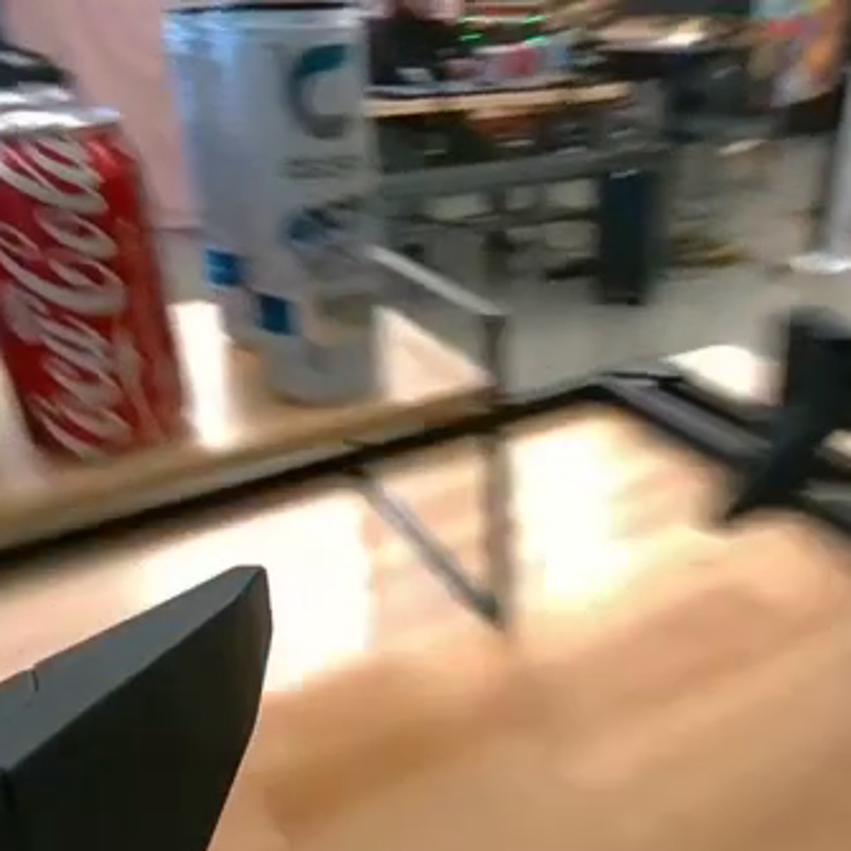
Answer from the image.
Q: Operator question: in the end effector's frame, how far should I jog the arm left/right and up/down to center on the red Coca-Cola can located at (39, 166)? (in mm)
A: 164 to the left; 56 up
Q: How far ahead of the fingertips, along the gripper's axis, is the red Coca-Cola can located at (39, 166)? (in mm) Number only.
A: 186
